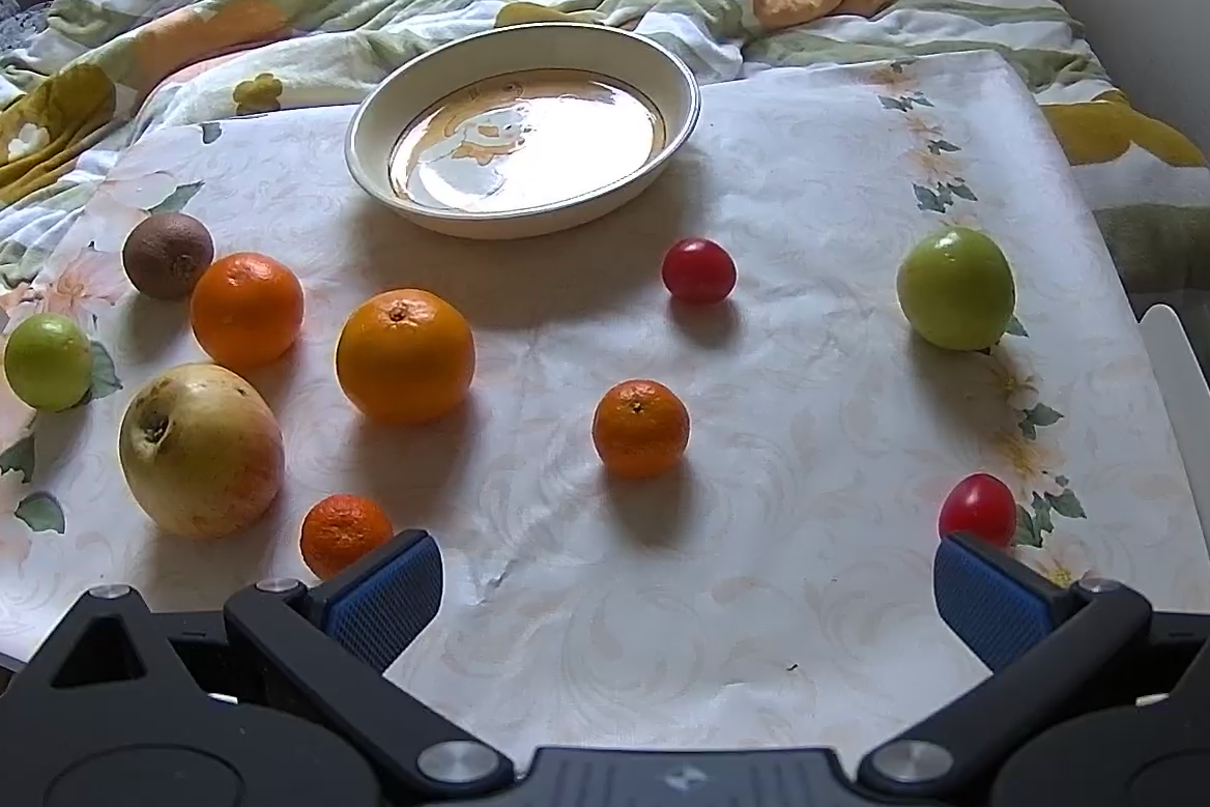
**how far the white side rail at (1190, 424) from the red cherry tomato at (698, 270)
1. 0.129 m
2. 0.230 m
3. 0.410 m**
2

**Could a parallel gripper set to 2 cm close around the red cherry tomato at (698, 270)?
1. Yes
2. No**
2

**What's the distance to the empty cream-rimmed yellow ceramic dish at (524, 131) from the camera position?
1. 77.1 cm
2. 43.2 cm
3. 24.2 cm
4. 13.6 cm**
2

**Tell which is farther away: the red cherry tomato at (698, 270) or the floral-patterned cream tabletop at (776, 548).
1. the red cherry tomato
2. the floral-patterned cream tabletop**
1

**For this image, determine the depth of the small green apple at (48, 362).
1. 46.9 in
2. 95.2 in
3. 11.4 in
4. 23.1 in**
3

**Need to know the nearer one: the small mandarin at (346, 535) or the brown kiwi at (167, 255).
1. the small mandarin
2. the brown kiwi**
1

